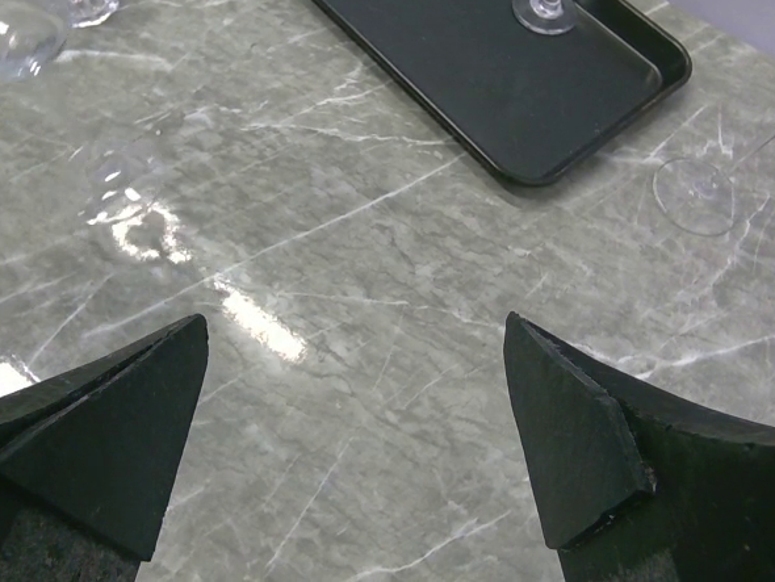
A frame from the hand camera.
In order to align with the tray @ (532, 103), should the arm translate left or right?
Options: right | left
right
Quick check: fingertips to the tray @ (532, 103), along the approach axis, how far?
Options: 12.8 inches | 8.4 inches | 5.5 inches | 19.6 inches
12.8 inches
